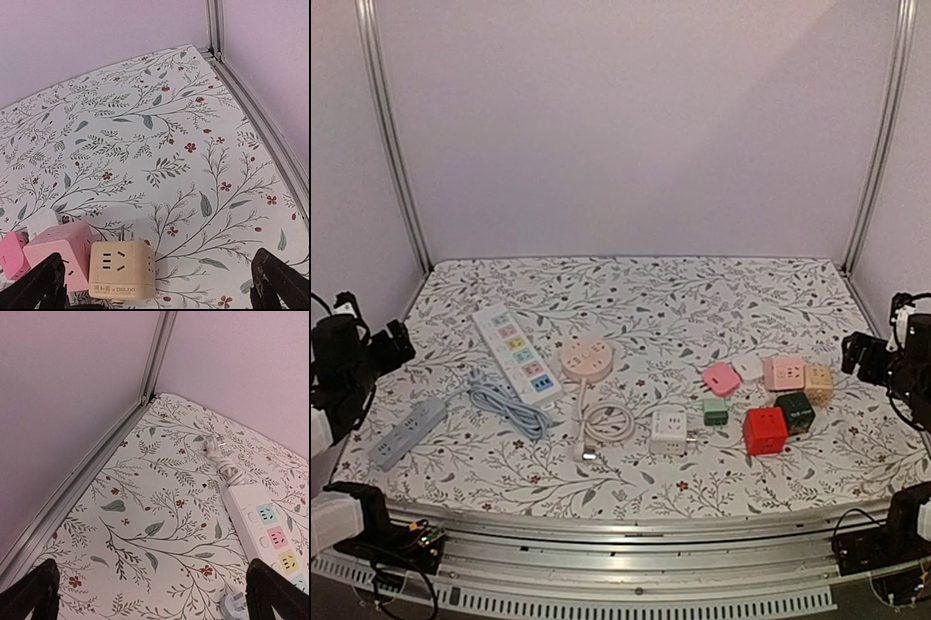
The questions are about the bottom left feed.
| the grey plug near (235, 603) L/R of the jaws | right |
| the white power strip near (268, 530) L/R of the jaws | right |
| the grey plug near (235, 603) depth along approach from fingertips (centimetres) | 6 |
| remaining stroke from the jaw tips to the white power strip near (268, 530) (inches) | 6 |
